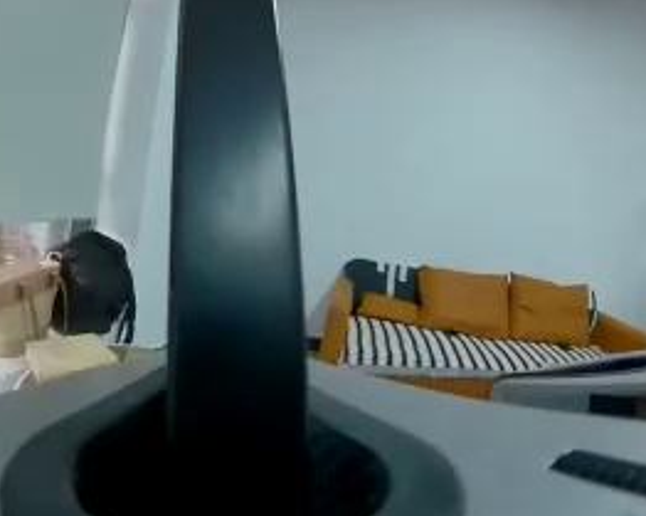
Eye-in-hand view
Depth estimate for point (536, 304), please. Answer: 7.6 ft
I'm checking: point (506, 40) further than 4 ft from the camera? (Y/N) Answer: Y
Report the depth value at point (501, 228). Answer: 8.1 ft
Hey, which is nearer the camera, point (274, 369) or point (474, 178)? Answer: point (274, 369)
